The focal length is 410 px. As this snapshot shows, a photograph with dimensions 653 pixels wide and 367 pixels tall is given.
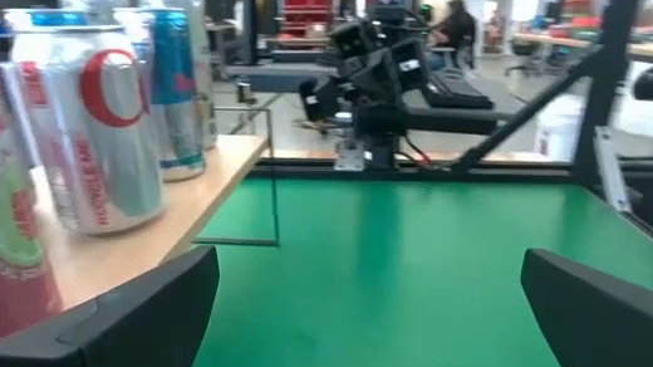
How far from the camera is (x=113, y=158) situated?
0.245 m

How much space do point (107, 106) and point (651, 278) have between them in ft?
1.825

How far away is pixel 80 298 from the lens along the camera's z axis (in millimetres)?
198

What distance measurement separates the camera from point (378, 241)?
530 millimetres

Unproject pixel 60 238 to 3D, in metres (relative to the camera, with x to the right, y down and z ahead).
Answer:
(-0.166, 0.034, 0.256)

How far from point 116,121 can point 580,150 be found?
0.719 metres

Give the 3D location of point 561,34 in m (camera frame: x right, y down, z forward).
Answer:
(1.663, -1.051, 2.839)

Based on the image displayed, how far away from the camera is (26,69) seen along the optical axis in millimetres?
219

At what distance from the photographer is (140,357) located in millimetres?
70

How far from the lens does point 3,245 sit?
14.8cm

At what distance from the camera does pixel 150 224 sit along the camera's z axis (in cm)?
27.5

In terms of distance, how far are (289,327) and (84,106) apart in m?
0.263

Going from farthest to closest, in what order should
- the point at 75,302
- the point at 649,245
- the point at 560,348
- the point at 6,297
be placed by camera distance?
the point at 649,245 → the point at 75,302 → the point at 6,297 → the point at 560,348

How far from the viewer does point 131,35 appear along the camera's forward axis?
30.7 cm

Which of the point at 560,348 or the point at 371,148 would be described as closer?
the point at 560,348

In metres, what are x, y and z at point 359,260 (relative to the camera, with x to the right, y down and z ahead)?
(0.040, 0.094, 0.490)

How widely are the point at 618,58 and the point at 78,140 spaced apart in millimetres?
744

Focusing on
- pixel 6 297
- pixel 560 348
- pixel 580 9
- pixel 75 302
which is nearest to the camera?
pixel 560 348

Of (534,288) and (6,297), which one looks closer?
(534,288)

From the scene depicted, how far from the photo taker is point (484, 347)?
0.357 meters

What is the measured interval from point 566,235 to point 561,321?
52.4 cm

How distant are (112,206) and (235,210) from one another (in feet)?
1.195

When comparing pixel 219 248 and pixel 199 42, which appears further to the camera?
pixel 219 248
